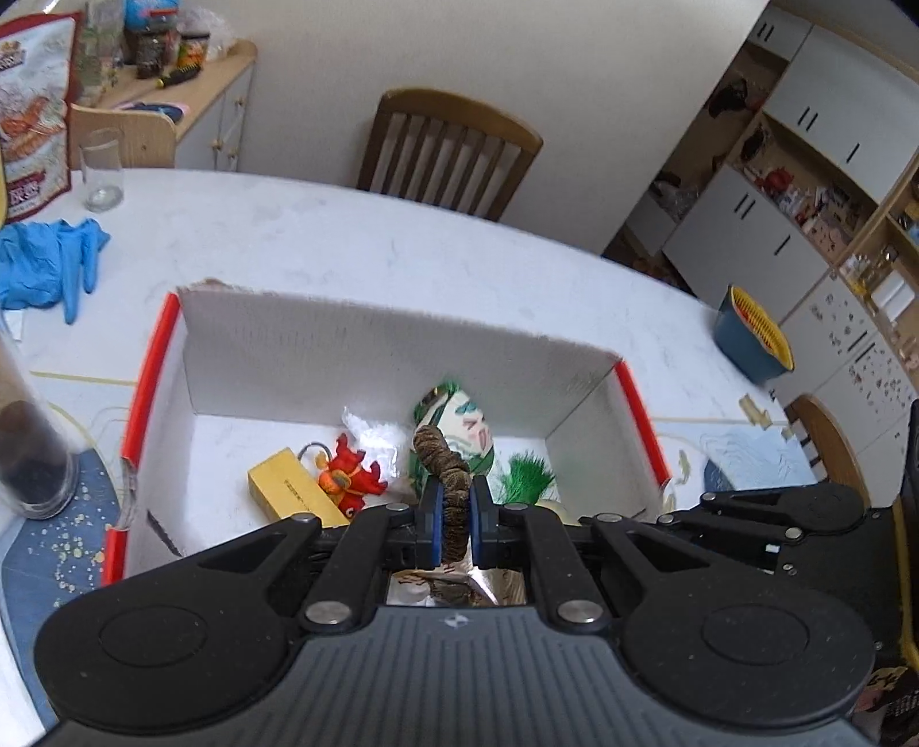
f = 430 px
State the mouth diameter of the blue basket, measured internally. roughly 165 mm
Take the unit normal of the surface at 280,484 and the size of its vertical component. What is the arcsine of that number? roughly 88°
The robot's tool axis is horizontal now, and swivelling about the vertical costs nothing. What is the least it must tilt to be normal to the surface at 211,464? roughly 89°
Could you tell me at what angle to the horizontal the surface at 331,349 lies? roughly 85°
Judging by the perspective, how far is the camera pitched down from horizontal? roughly 45°
